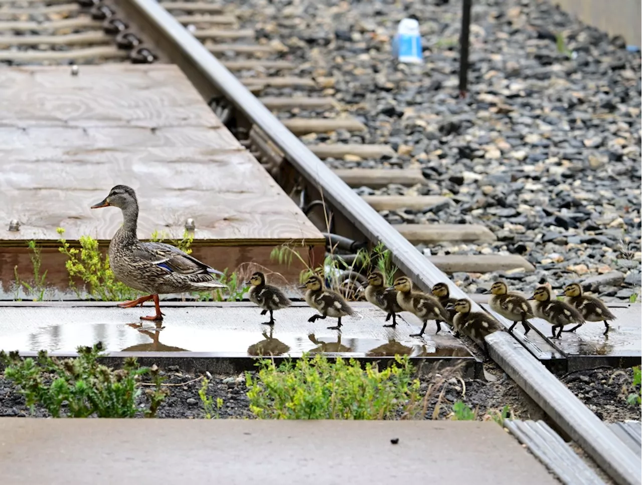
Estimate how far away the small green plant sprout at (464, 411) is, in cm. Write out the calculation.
Opposite edges: (452, 410), (474, 411)
Actual size ≈ 9.1 cm
Size in the image = √((474 − 452)² + (411 − 410)²) = 22 px
Focal length ≈ 2480 px
Distance = focal length × actual size ÷ size in the image = 2480 × 9.1 ÷ 22 = 1025.8 cm
